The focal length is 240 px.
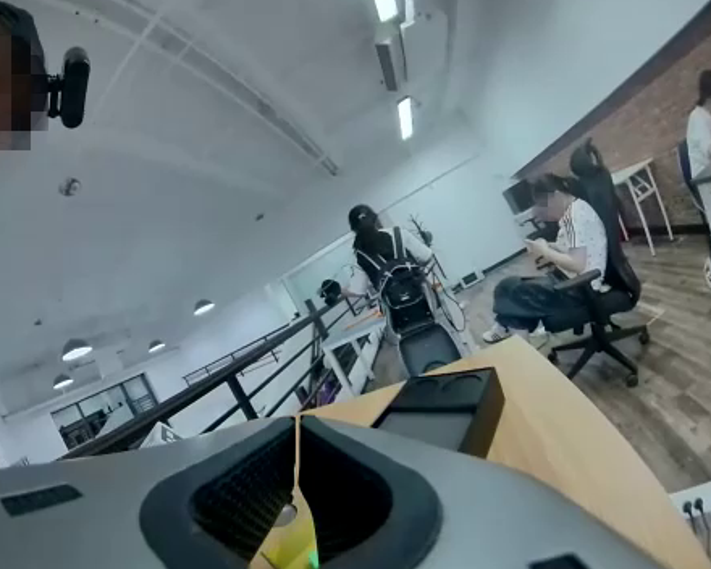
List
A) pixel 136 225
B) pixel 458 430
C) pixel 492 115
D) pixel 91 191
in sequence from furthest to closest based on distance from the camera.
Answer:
1. pixel 492 115
2. pixel 136 225
3. pixel 91 191
4. pixel 458 430

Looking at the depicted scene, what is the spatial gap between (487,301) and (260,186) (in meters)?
4.267

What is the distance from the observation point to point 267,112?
2.646 m

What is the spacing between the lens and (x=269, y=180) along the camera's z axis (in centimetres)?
413.7

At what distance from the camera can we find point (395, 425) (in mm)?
441

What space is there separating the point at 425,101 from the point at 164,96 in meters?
3.988

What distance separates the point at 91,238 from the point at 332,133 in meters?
4.256

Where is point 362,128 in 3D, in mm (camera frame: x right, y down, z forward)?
(235, -2881, 4226)

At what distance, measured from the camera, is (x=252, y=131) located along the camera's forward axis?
2.824 metres

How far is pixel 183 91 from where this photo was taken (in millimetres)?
1689

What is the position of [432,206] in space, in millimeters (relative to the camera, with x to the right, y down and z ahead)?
(1606, -1602, 5036)

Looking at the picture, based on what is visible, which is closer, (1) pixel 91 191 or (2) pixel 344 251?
(1) pixel 91 191

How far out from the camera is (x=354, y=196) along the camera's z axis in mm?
5341

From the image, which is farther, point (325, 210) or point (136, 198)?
point (325, 210)

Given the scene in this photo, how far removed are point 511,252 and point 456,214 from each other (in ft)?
4.403

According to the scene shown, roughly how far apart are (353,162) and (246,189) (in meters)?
2.472

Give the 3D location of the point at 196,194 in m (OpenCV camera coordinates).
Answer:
(-2.428, -1.474, 3.218)

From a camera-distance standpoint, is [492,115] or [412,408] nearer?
[412,408]

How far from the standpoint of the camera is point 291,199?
539.6 centimetres

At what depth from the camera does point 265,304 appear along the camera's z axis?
5.063m

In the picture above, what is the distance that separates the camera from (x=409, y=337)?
57.48 inches

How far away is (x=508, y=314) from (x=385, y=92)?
3.850 m

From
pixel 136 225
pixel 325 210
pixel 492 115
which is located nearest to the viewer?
pixel 136 225
